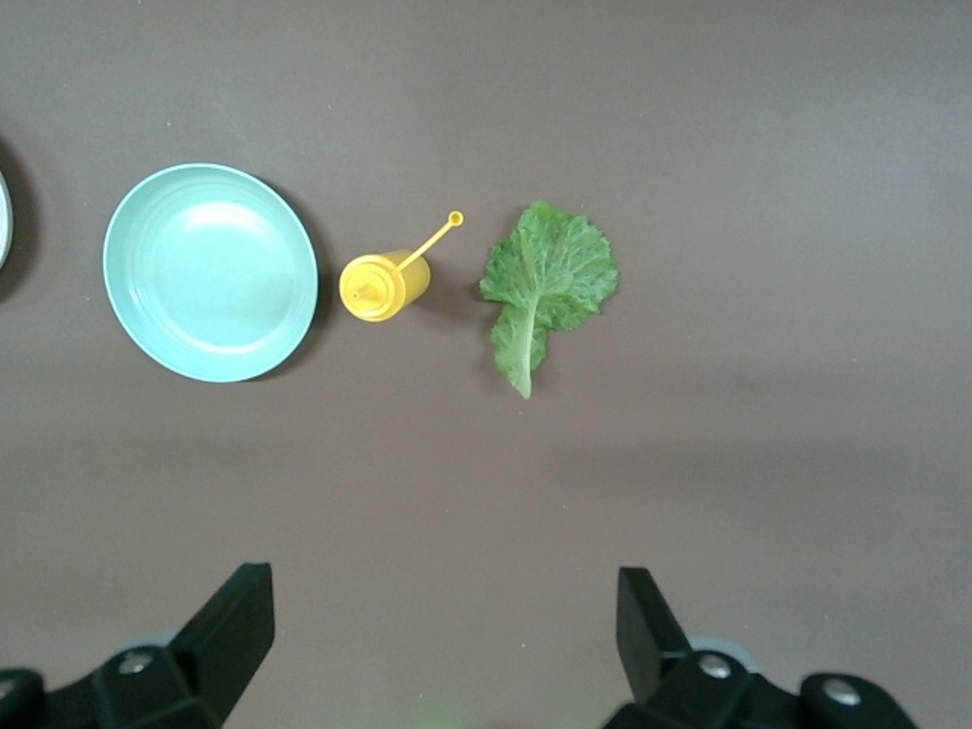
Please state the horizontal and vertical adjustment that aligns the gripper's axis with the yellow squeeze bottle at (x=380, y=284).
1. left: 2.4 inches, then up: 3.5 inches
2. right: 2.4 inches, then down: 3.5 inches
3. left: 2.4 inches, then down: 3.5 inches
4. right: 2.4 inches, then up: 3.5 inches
1
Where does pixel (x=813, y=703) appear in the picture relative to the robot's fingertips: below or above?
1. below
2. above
1
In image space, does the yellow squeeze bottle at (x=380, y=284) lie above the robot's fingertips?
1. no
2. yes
2
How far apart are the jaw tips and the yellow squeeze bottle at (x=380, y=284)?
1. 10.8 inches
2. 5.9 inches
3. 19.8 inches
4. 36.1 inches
1
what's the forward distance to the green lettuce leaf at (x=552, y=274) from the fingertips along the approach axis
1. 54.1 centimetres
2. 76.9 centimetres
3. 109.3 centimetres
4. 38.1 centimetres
4
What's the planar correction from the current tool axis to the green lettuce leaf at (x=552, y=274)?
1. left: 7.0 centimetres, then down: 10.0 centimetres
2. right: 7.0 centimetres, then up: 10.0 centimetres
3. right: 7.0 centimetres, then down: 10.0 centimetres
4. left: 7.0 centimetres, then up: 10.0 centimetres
2
